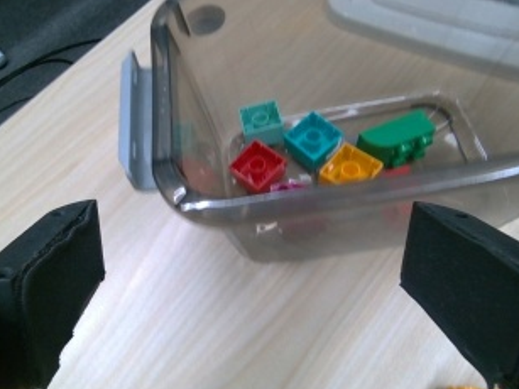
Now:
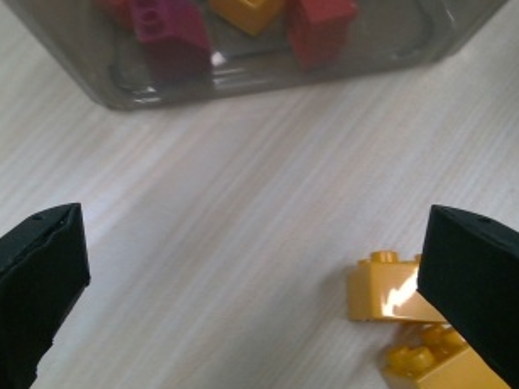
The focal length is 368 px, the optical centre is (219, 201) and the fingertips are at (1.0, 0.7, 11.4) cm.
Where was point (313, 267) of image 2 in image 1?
[412, 386]
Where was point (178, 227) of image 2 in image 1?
[309, 350]
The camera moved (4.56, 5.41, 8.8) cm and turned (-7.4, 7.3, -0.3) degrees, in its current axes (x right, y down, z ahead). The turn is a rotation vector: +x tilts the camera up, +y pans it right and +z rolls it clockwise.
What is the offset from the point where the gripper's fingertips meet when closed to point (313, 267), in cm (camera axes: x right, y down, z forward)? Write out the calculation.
Match in image 1: (412, 386)
Lens distortion: small
Corrected for the turn = (412, 386) rotated by (7.4, -7.3, 0.3) degrees = (347, 323)
Disparity in y = 323 - 267 = 56 px
Pixels from centre = 323 - 201 = 122 px
Depth = (focal length * move down - pixels from centre * move ahead) / disparity = (368 * 5.41 - 122 * 8.8) / 56 = (1990.88 - 1073.6) / 56 = 917.28 / 56 = 16.4 cm
Right of the camera = (x - centre x) * depth / focal length = (313 - 219) * 16.4 / 368 = 4.2 cm
Down from the camera = (y - centre y) * depth / focal length = (267 - 201) * 16.4 / 368 = 2.9 cm
Offset = (right, down, depth) - fingertips = (4.2, 2.9, 16.4) - (1.0, 0.7, 11.4) = (3.2, 2.2, 5.0) cm
Would the fingertips close on that exact spot? no
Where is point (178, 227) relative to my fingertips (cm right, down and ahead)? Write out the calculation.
Match in image 1: (309, 350)
Lens distortion: small
Corrected for the turn = (309, 350) rotated by (7.4, -7.3, 0.3) degrees = (257, 295)
Disparity in x = 257 - 178 = 79 px
Pixels from centre = 257 - 219 = 38 px
Depth = (focal length * move right - pixels from centre * move ahead) / disparity = (368 * 4.56 - 38 * 8.8) / 79 = (1678.08 - 334.4) / 79 = 1343.68 / 79 = 17.0 cm
Right of the camera = (x - centre x) * depth / focal length = (178 - 219) * 17.0 / 368 = -1.9 cm
Down from the camera = (y - centre y) * depth / focal length = (227 - 201) * 17.0 / 368 = 1.2 cm
Offset = (right, down, depth) - fingertips = (-1.9, 1.2, 17.0) - (1.0, 0.7, 11.4) = (-2.9, 0.5, 5.6) cm
Would the fingertips close on that exact spot? no
